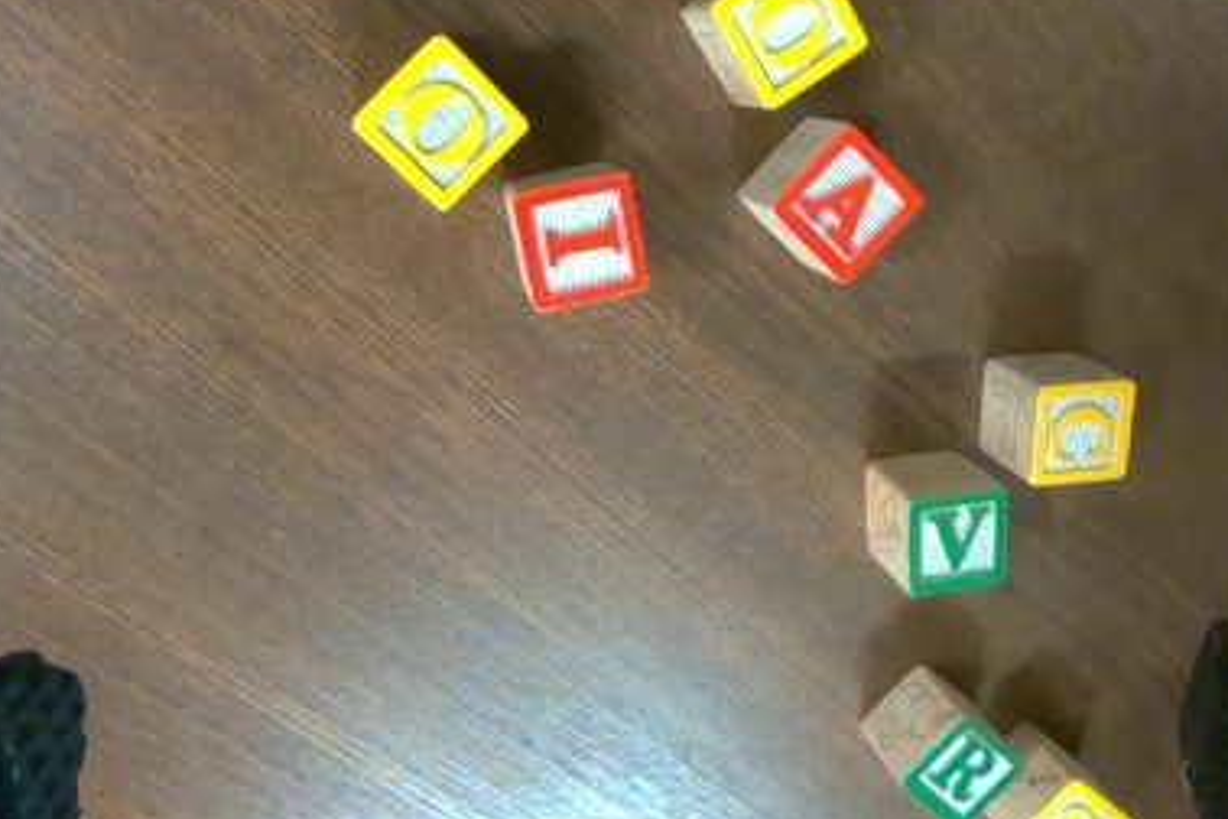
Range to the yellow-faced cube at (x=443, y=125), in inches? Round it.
approx. 10 in

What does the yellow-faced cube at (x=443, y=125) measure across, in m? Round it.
approx. 0.03 m

